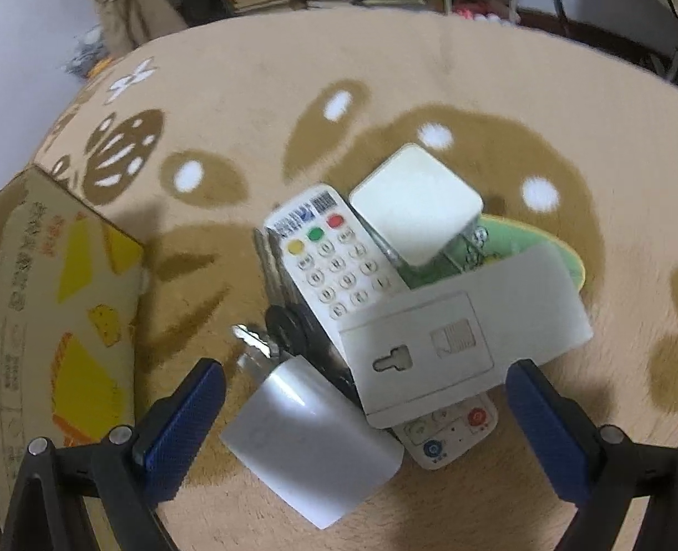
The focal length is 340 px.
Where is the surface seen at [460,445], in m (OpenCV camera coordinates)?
(0.050, 0.073, 0.127)

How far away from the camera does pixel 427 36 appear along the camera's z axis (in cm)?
24.2

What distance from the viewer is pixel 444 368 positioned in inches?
4.72

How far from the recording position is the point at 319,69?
243mm

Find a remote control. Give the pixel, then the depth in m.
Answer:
[334, 262], 0.157 m

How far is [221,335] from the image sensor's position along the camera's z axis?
0.588ft

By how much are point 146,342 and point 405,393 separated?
0.162 metres

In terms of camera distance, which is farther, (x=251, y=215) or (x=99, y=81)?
(x=99, y=81)

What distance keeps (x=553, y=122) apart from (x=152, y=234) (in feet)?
0.932

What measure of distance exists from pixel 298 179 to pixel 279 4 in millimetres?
994

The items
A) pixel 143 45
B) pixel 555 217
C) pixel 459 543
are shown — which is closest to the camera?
pixel 459 543

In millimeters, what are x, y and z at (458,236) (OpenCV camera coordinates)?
(51, -17, 141)

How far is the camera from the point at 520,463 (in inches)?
4.69

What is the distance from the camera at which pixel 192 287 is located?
19.4 cm

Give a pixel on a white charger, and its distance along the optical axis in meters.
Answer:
[416,201], 0.148 meters

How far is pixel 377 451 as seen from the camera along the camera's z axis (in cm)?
11.5

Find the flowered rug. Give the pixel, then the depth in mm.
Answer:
(478, 495), 120 mm

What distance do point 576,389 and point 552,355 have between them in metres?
0.031

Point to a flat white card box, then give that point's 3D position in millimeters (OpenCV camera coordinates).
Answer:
[456, 334], at (44, 23, 124)

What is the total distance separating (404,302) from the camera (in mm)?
132

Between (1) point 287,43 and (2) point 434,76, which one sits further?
(1) point 287,43
